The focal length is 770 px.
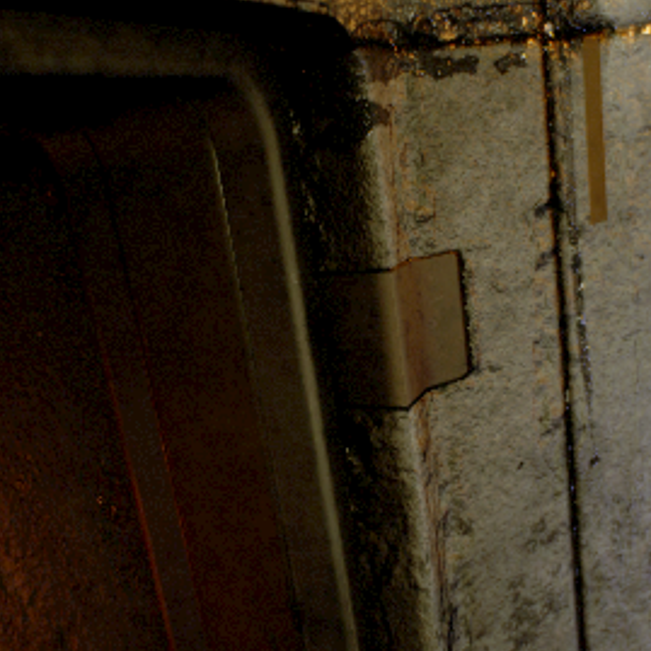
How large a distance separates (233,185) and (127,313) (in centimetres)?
27

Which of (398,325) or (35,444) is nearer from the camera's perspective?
(398,325)

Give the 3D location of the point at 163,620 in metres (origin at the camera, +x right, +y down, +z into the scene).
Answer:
(-0.29, 0.53, 1.38)

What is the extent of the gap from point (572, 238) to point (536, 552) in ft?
1.71

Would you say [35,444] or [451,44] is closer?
[451,44]

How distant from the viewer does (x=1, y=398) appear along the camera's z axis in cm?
140

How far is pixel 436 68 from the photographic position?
1044mm

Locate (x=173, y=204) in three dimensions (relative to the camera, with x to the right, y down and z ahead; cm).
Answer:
(-20, -16, 106)

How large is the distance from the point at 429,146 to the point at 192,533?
69 cm

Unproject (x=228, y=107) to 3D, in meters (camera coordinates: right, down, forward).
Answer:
(-0.11, -0.26, 0.96)

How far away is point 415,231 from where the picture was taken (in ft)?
3.50

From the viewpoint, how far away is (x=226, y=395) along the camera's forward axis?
3.65 ft

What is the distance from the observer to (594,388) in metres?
1.26

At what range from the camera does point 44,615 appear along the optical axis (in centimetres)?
153

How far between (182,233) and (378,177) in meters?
0.28

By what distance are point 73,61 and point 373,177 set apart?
0.40 metres

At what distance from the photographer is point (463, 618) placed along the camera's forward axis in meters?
1.21

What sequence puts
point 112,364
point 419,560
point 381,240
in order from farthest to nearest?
point 112,364
point 419,560
point 381,240

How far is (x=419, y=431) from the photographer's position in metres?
1.09

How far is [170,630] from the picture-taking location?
1303 millimetres

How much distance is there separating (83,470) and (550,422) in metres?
0.80

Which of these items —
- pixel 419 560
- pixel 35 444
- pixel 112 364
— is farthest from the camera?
pixel 35 444
